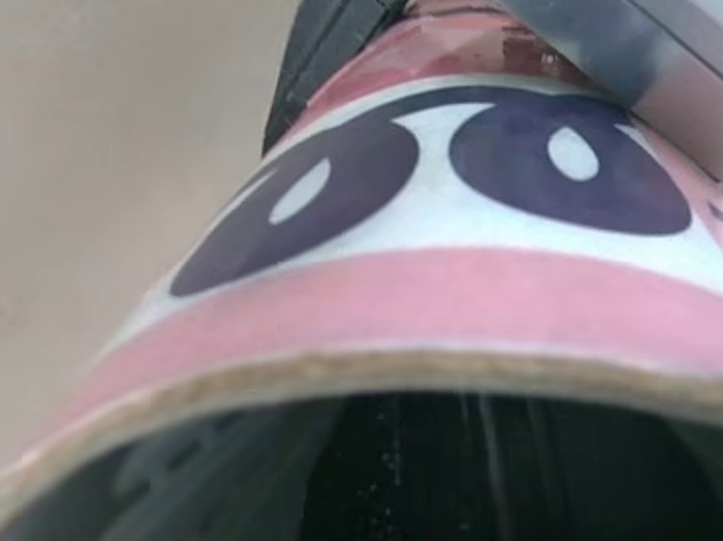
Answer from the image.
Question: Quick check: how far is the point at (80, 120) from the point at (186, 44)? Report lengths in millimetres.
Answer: About 29 millimetres, straight-line.

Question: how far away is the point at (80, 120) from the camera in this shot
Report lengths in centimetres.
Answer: About 17.0 centimetres.

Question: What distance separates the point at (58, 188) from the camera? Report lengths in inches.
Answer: That's 6.6 inches.

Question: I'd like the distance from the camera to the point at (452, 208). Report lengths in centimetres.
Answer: Estimated at 6.1 centimetres.

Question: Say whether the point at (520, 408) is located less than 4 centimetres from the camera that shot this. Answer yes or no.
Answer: no

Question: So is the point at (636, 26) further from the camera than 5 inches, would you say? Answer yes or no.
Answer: no

